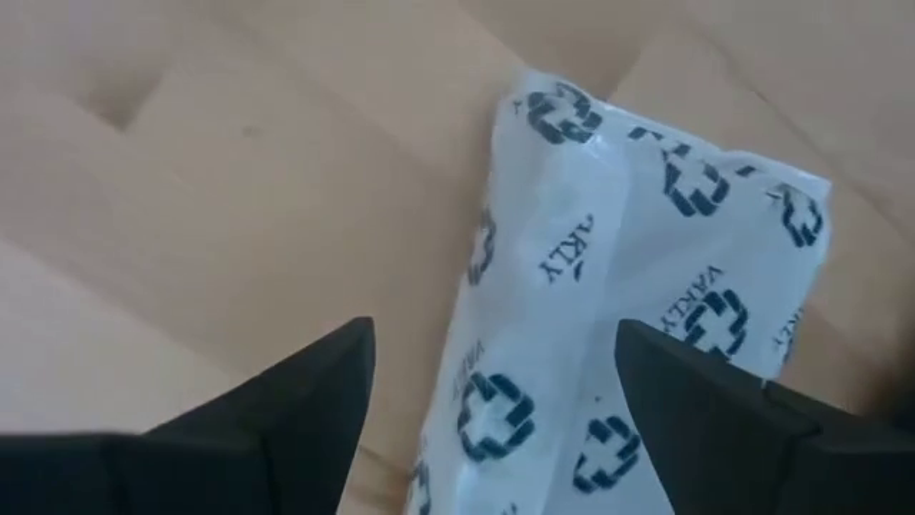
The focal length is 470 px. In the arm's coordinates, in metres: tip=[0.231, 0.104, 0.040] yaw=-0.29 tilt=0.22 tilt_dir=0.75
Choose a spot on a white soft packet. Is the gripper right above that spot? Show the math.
White soft packet: at (649, 228)
Where the gripper would land: (502, 337)
Gap right in the picture: about 0.037 m
Gap up in the picture: about 0.025 m
Picture right, in the arm's axes = (cos(yaw), sin(yaw)) = (cos(-0.29), sin(-0.29)) = (0.958, -0.286)
Picture up, in the arm's axes = (-sin(yaw), cos(yaw)) = (0.286, 0.958)
Move = gap right * picture right + gap up * picture up = 0.037 * (0.958, -0.286) + 0.025 * (0.286, 0.958) = (0.043, 0.013) m
Goal = tip + move = (0.231, 0.104) + (0.043, 0.013) = (0.274, 0.117) m
Distance to move = sqrt(0.043^2 + 0.013^2) = 0.045 m
Lined up (within 0.02 m)? 0.045 >= 0.02, so no
